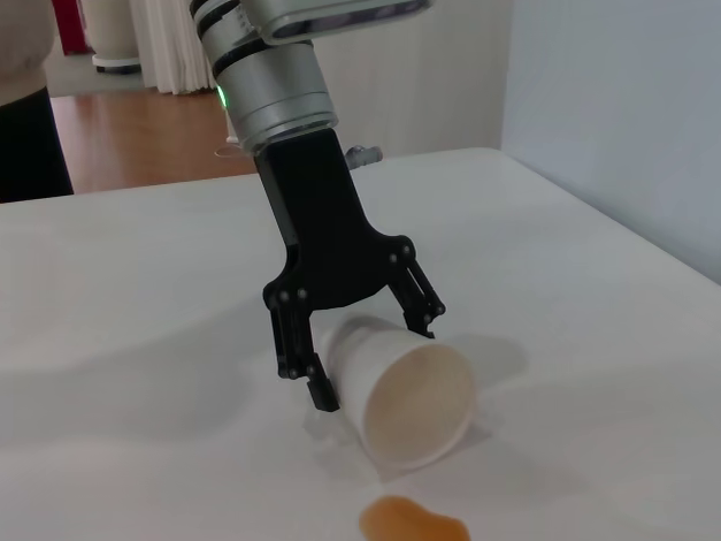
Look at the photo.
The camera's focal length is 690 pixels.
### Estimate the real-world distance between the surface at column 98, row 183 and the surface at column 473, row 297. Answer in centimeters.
Approximately 215.7 cm

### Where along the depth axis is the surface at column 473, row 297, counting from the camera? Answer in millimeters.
Approximately 511 mm

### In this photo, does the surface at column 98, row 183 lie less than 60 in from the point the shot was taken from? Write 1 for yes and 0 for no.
0

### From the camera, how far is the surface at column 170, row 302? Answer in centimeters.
Approximately 50.2 cm

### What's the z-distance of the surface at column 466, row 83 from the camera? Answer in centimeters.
Approximately 109.8 cm

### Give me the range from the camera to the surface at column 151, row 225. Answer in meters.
Approximately 0.616 m

